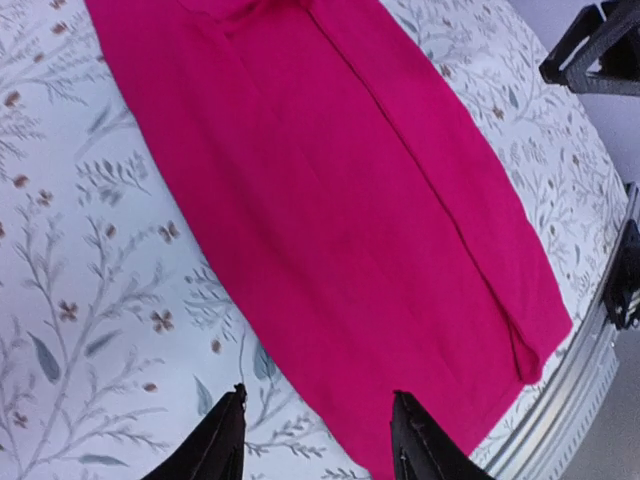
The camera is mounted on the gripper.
more distant of pixel x=275, y=203 / pixel x=289, y=33:
Pixel x=289, y=33
pixel x=47, y=215 depth value:
7in
dist pixel x=289, y=33 to pixel x=47, y=215:
9in
Euclidean distance pixel x=20, y=185 to pixel x=160, y=385:
6in
measured depth of pixel x=20, y=185:
7in
pixel x=496, y=118 depth from viewpoint:
12in
distance camera to pixel x=160, y=385:
7in
camera range to pixel x=122, y=113:
8in
